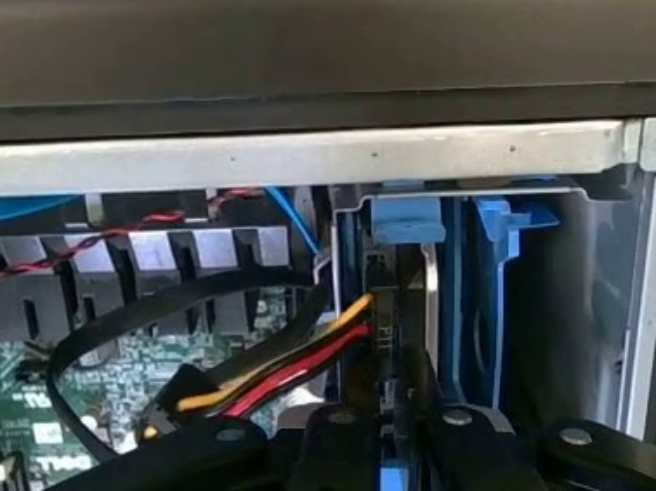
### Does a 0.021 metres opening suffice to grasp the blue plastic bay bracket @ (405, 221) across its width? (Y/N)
Y

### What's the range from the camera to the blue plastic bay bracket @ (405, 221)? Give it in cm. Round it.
16 centimetres

